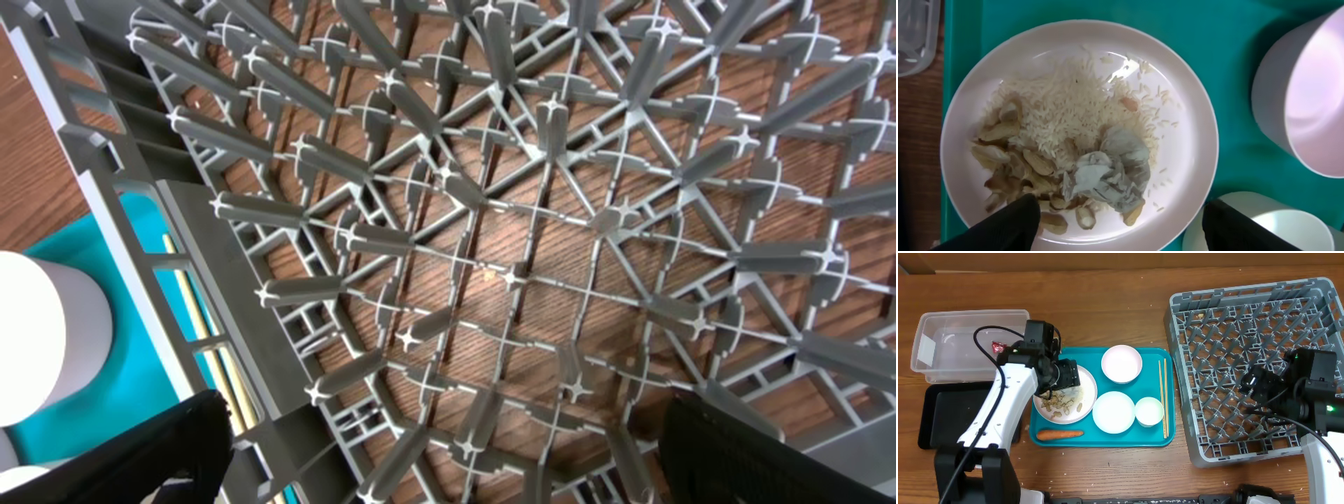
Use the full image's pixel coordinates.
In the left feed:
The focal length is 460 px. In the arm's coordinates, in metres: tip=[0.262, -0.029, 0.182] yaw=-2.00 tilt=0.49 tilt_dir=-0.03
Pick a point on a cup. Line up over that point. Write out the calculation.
Cup: pixel (28, 337)
Going straight down, the gripper lands at: (503, 320)
Gap right in the picture ≈ -0.314 m
Gap up in the picture ≈ -0.020 m
Picture right, in the arm's axes = (cos(yaw), sin(yaw)) = (cos(-2.00), sin(-2.00)) = (-0.416, -0.909)
Picture up, in the arm's axes = (-sin(yaw), cos(yaw)) = (0.909, -0.416)
Move = gap right × picture right + gap up × picture up = -0.314 × (-0.416, -0.909) + (-0.020) × (0.909, -0.416) = (0.112, 0.294) m
New position = tip + move = (0.262, -0.029) + (0.112, 0.294) = (0.374, 0.265) m
Length of the move = √(0.112² + 0.294²) = 0.315 m
Lined up before moving (within 0.02 m)? 0.315 ≥ 0.02, so no
